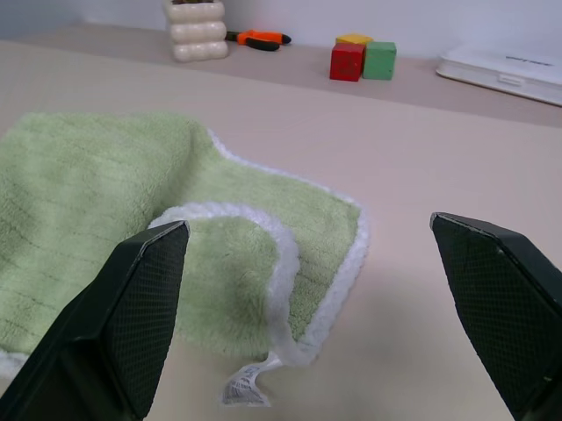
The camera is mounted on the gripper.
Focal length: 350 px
Camera-to-small tag located at (x=244, y=386) range?
[A] 11.9 inches
[B] 5.5 inches
-> [B] 5.5 inches
Camera-to-point at (x=454, y=264) range?
[A] 6.5 inches
[B] 3.6 inches
[C] 11.7 inches
[D] 2.0 inches
-> [B] 3.6 inches
Camera-to-point at (x=128, y=381) range?
[A] 0.9 inches
[B] 2.5 inches
[C] 1.5 inches
[D] 0.6 inches
-> [B] 2.5 inches
Camera-to-point at (x=115, y=167) range?
[A] 3.9 inches
[B] 7.4 inches
-> [B] 7.4 inches
Camera-to-point at (x=121, y=262) range?
[A] 25.7 inches
[B] 2.7 inches
[C] 5.8 inches
[D] 12.2 inches
-> [B] 2.7 inches
